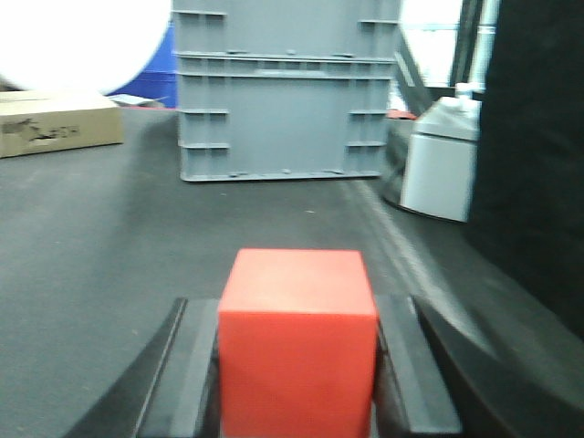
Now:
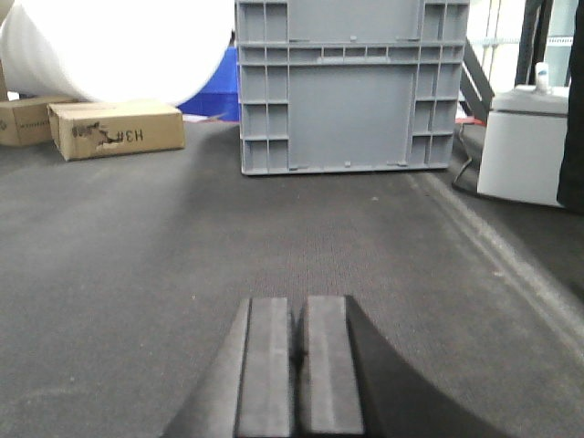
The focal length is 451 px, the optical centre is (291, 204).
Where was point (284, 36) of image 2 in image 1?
[221, 48]
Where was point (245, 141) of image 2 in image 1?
[184, 149]
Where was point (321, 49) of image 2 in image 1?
[259, 62]
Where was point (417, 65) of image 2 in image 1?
[350, 80]
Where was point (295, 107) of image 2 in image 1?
[234, 116]
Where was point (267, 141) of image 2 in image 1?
[207, 150]
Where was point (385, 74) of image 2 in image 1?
[322, 87]
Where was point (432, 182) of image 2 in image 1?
[364, 192]
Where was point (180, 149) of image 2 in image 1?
[118, 144]
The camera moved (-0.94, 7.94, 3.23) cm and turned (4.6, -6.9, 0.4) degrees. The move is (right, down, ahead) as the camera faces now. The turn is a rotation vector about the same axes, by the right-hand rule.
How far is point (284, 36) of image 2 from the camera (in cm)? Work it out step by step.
In image 1: (221, 48)
Lens distortion: small
Corrected for the turn = (221, 48) rotated by (-4.6, 6.9, -0.4) degrees = (276, 89)
Shift in y = 89 - 36 = 53 px
Pixels from centre = 89 - 204 = -115 px
Depth = (focal length * move down - pixels from centre * move ahead) / shift = (451 * 7.94 - (-115) * 3.23) / 53 = (3580.94 - (-371.45)) / 53 = 3952.39 / 53 = 74.6 cm
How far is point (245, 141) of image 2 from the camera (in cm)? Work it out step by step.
In image 1: (184, 149)
Lens distortion: small
Corrected for the turn = (184, 149) rotated by (-4.6, 6.9, -0.4) degrees = (240, 187)
Shift in y = 187 - 141 = 46 px
Pixels from centre = 187 - 204 = -17 px
Depth = (focal length * move down - pixels from centre * move ahead) / shift = (451 * 7.94 - (-17) * 3.23) / 46 = (3580.94 - (-54.91)) / 46 = 3635.85 / 46 = 79.0 cm
